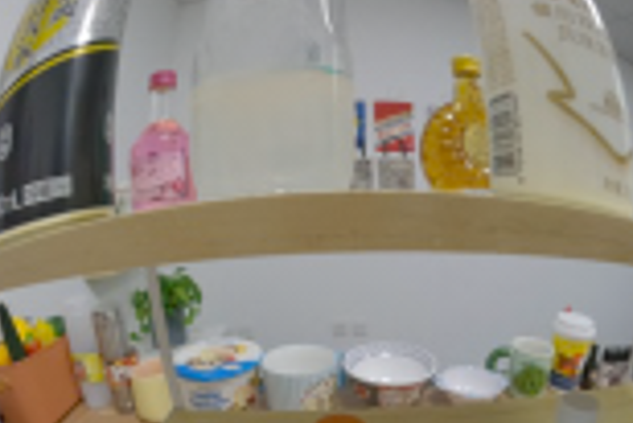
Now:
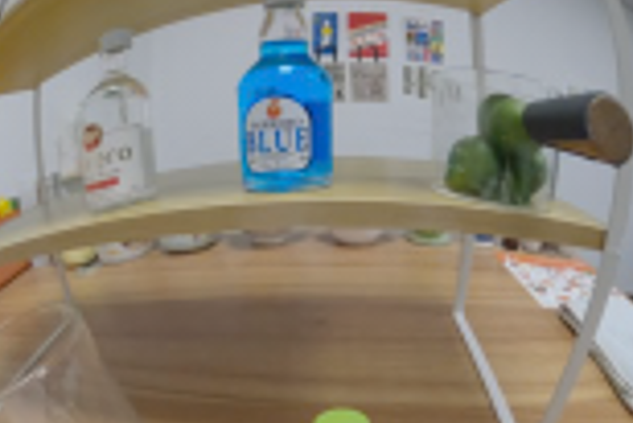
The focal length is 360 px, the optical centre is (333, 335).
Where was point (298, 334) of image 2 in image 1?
out of view
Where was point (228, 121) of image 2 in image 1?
hidden
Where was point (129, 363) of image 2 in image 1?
out of view
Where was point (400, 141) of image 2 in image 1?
hidden
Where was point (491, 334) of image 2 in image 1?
out of view
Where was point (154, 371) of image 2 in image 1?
out of view
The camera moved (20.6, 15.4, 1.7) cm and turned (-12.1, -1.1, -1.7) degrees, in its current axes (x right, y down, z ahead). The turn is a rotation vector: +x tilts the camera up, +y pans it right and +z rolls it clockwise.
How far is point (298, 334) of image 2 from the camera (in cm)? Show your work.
Same point in image 1: out of view, so can't triangulate
Depth by eye ≈ 34.0 cm
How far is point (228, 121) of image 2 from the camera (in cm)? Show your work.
Same point in image 1: hidden, so can't triangulate
Depth by eye ≈ 162.1 cm
